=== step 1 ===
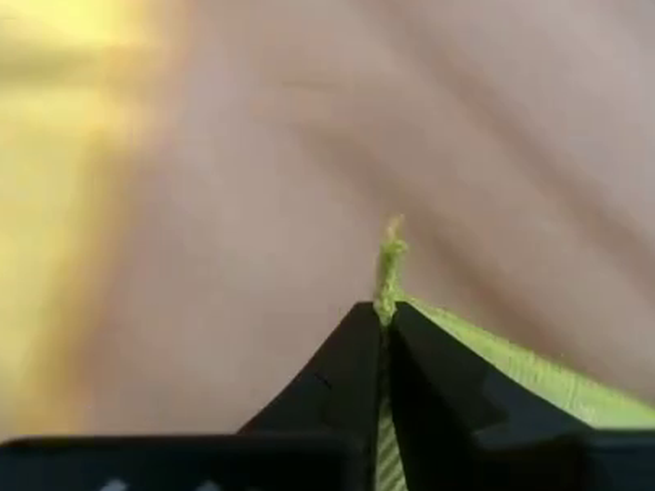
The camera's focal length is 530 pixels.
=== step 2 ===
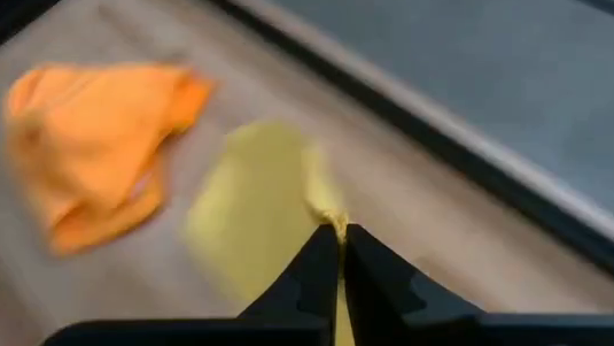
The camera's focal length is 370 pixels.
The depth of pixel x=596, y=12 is one hundred twenty centimetres.
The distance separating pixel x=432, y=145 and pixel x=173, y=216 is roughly twenty-three centimetres.
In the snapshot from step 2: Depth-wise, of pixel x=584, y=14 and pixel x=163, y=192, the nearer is pixel x=163, y=192.
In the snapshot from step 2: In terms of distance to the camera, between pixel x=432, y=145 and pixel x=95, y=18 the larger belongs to pixel x=95, y=18.
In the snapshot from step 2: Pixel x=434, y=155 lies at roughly thirty-two centimetres from the camera.
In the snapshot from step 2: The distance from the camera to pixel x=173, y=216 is thirty-two centimetres.
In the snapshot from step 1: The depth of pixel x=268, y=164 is seventeen centimetres.
